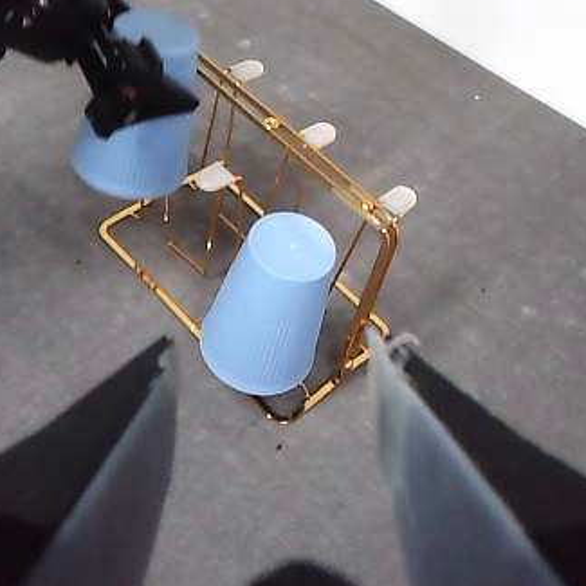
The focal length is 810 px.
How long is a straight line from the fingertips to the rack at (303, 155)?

40.6 cm

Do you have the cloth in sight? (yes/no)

No

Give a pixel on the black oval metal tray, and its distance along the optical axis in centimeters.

Not visible

